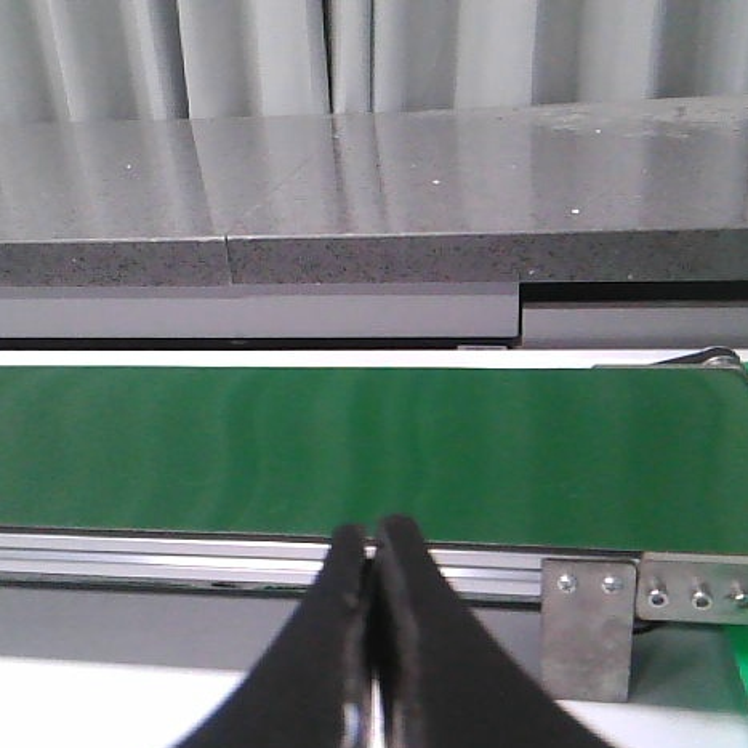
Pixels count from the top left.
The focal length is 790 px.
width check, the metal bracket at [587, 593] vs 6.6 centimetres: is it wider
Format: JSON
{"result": false}

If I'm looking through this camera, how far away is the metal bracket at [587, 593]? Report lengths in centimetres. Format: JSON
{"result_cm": 29.4}

